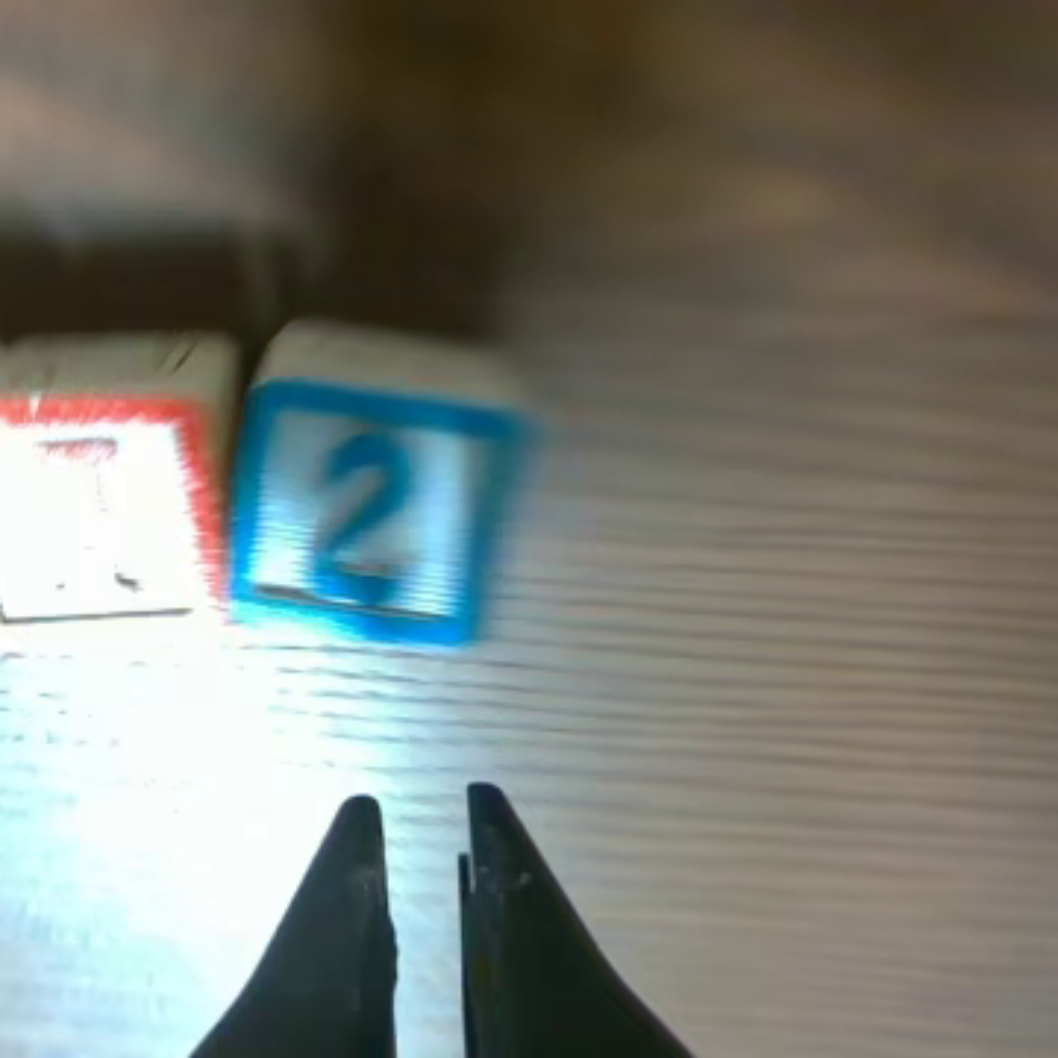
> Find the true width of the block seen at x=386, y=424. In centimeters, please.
Best guess: 2.9 cm.
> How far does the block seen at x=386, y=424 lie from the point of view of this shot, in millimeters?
101 mm, roughly.
